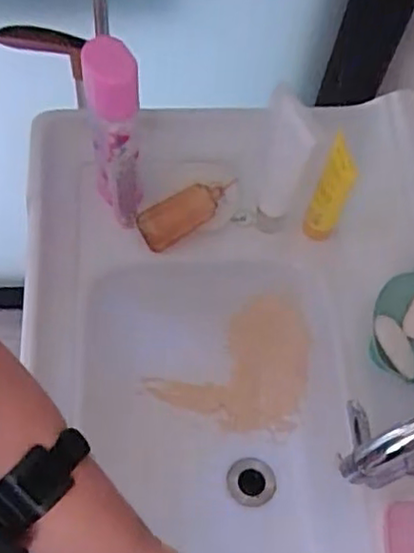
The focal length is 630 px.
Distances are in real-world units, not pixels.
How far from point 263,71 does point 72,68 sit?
10.56 inches

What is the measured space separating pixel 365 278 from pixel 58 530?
0.505 meters

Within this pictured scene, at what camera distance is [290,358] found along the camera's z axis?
80.8 centimetres

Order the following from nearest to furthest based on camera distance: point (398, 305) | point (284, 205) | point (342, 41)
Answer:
1. point (398, 305)
2. point (284, 205)
3. point (342, 41)

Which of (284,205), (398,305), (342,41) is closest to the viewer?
(398,305)

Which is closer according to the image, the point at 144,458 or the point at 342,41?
the point at 144,458

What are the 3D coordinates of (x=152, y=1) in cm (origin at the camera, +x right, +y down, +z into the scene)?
(-6.9, -33.0, 82.6)

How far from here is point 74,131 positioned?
77.1cm

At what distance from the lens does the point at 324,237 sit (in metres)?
0.774

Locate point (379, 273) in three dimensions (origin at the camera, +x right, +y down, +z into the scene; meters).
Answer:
(0.203, 0.000, 0.779)

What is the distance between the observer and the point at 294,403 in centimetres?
80.5

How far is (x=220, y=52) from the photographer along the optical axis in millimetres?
914

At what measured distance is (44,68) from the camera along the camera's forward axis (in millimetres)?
846

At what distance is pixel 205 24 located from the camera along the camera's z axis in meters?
0.863

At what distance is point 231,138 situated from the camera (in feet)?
2.617

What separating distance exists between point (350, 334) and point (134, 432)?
0.970ft

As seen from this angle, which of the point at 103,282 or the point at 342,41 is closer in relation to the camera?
the point at 103,282

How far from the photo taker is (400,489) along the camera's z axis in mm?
706

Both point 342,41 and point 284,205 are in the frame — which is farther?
point 342,41

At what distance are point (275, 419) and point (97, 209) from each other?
0.343 meters

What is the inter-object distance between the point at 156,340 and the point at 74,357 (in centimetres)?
10.4

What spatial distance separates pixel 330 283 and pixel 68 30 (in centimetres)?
46.1

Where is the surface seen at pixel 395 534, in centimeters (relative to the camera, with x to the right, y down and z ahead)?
(19.7, 27.1, 64.9)
